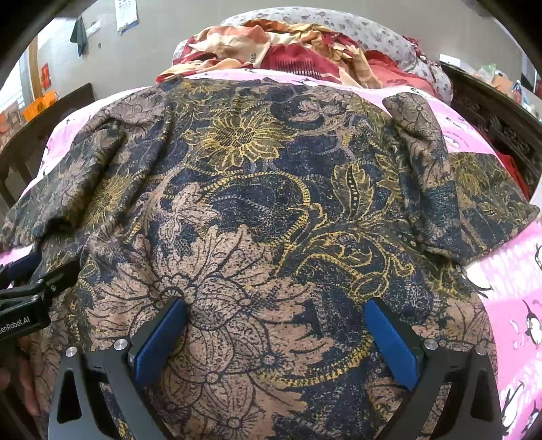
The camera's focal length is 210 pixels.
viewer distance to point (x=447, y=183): 94 mm
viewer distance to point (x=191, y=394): 75 mm
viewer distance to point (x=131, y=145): 190 mm
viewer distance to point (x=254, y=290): 105 mm
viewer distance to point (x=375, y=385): 76 mm
